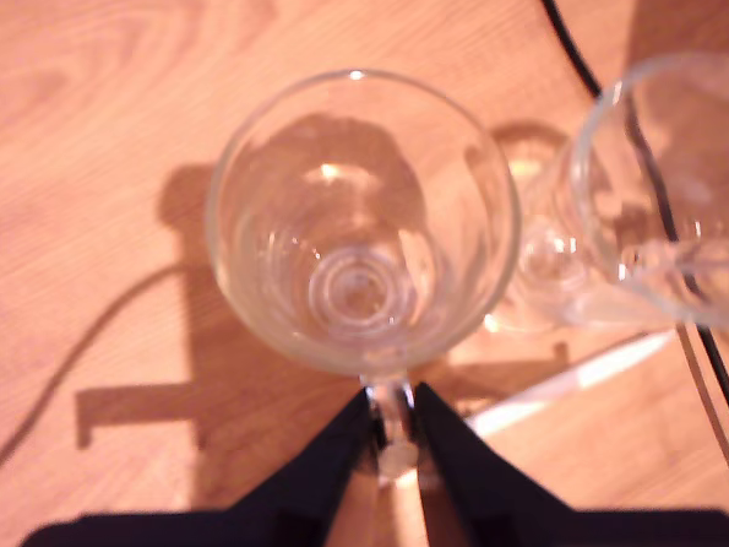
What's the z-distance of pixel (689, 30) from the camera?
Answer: approx. 0.257 m
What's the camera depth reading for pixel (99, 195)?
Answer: approx. 0.221 m
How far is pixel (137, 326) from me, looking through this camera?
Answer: approx. 0.214 m
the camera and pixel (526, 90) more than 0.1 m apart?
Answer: yes
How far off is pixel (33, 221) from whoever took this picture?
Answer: approx. 0.217 m
